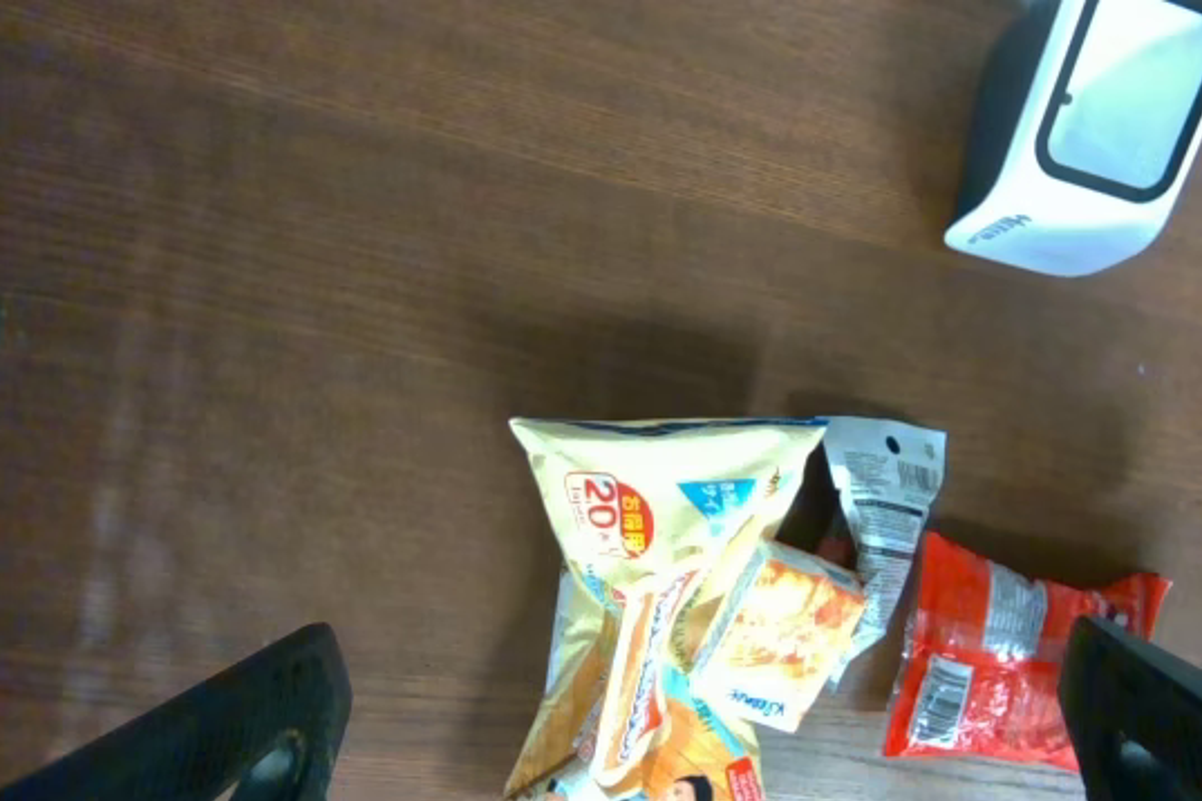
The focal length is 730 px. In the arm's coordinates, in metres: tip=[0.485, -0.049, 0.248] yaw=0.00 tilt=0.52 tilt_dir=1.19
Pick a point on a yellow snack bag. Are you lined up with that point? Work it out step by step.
Yellow snack bag: at (670, 491)
Going straight down, the gripper lands at: (605, 505)
Gap right in the image ≈ 0.025 m
Gap up in the image ≈ 0.005 m
Image right, in the arm's axes = (cos(yaw), sin(yaw)) = (cos(0.00), sin(0.00)) = (1.000, 0.000)
Image up, in the arm's axes = (-sin(yaw), cos(yaw)) = (0.000, 1.000)
Move = gap right × image right + gap up × image up = 0.025 × (1.000, 0.000) + 0.005 × (0.000, 1.000) = (0.025, 0.005) m
Goal = tip + move = (0.485, -0.049) + (0.025, 0.005) = (0.510, -0.044) m
Length of the move = √(0.025² + 0.005²) = 0.025 m
Lined up (within 0.02 m)? 0.025 ≥ 0.02, so no
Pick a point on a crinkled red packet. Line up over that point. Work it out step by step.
Crinkled red packet: at (988, 634)
Going straight down, the gripper lands at: (605, 505)
Gap right in the image ≈ 0.185 m
Gap up in the image ≈ -0.068 m
Image right, in the arm's axes = (cos(yaw), sin(yaw)) = (cos(0.00), sin(0.00)) = (1.000, 0.000)
Image up, in the arm's axes = (-sin(yaw), cos(yaw)) = (0.000, 1.000)
Move = gap right × image right + gap up × image up = 0.185 × (1.000, 0.000) + (-0.068) × (0.000, 1.000) = (0.185, -0.068) m
Goal = tip + move = (0.485, -0.049) + (0.185, -0.068) = (0.670, -0.117) m
Length of the move = √(0.185² + (-0.068)²) = 0.197 m
Lined up to begin with (within 0.02 m)? 0.197 ≥ 0.02, so no
